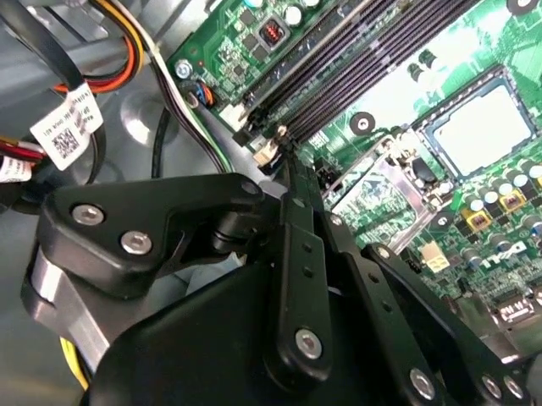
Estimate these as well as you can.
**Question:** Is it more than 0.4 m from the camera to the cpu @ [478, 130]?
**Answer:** no

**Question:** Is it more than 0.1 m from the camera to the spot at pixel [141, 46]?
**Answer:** yes

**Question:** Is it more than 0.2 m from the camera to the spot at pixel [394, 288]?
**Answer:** no

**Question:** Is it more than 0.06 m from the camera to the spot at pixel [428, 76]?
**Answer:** yes

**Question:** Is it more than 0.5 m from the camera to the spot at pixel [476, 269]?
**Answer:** no

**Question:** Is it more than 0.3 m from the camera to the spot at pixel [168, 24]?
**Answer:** no

